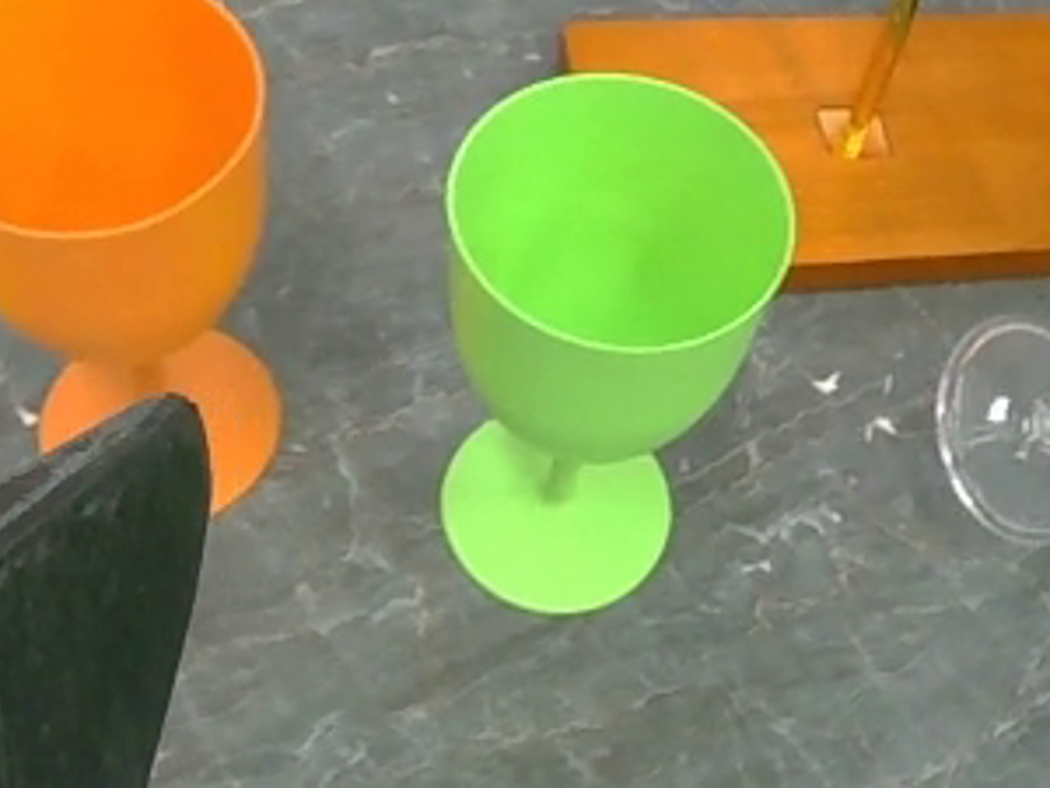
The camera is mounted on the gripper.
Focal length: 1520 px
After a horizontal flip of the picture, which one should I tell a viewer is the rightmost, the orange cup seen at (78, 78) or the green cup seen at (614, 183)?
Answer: the orange cup
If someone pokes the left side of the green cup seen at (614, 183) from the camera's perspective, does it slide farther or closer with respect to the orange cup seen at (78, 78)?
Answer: farther
